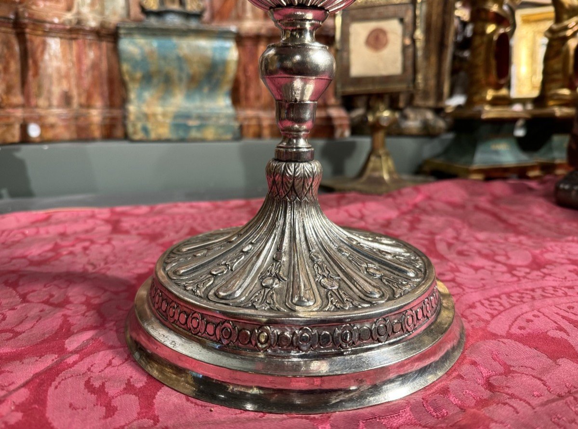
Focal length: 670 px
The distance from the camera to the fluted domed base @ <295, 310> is 11.1 inches.
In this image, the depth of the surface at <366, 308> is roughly 11.2 inches.
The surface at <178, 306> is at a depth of 11.5 inches.
